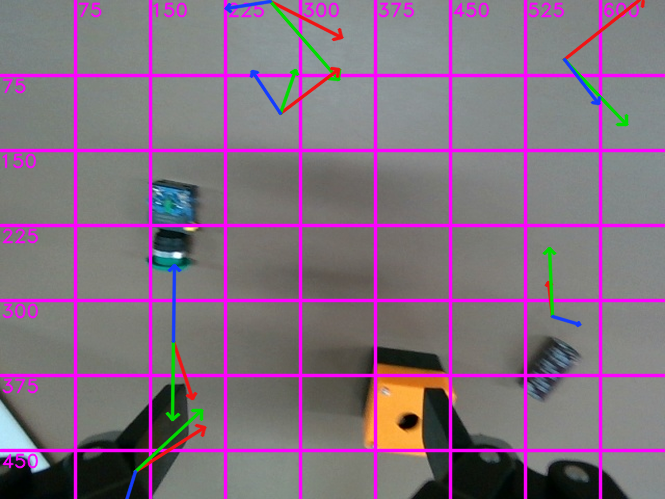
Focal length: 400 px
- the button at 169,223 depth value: 35.1 cm
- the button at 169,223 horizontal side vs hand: left
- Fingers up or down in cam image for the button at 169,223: up
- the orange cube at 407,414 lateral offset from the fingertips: 8.3 cm right
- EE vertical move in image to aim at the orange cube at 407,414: down
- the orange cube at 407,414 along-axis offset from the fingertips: 20.8 cm
